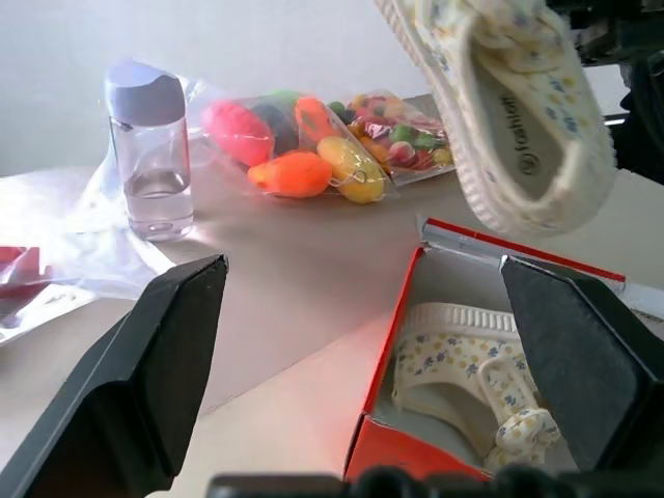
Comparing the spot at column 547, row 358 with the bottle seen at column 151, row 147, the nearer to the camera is the spot at column 547, row 358.
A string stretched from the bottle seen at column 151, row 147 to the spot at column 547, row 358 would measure 299 mm.
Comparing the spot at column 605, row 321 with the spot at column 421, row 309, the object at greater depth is the spot at column 421, row 309.
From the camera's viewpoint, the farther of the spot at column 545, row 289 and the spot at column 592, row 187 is the spot at column 592, row 187.
